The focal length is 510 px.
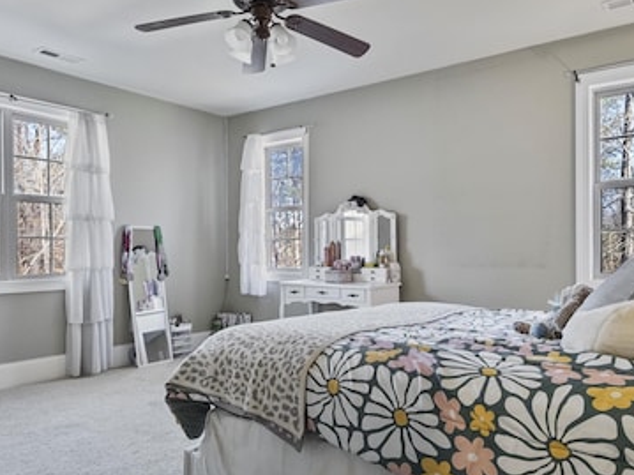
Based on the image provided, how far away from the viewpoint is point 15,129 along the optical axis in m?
4.44

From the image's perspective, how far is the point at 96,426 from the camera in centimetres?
331

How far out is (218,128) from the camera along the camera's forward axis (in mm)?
5862

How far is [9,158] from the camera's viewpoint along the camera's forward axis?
14.5ft

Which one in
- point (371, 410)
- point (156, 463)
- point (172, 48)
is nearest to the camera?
point (371, 410)

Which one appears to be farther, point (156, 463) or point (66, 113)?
point (66, 113)

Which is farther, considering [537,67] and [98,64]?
[98,64]

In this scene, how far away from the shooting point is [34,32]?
3.79 meters

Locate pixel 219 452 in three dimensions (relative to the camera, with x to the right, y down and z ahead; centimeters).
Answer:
(-39, 88, 212)

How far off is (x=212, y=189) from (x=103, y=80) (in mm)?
1528

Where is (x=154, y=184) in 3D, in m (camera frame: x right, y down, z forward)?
(-1.60, -0.52, 5.30)

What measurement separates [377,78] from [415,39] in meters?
0.88

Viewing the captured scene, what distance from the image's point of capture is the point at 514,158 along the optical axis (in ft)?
12.4

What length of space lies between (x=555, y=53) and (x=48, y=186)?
13.9 feet

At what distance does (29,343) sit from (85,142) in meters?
1.75

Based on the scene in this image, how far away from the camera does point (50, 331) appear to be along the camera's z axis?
4.55 m

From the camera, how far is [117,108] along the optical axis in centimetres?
502

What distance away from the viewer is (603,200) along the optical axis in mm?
3442

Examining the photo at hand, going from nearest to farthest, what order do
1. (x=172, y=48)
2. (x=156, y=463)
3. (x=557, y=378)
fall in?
(x=557, y=378) → (x=156, y=463) → (x=172, y=48)

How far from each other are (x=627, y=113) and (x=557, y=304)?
206 cm

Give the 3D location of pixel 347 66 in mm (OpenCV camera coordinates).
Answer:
(261, -1407, 4241)

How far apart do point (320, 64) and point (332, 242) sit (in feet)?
5.20

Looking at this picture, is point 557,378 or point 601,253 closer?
point 557,378
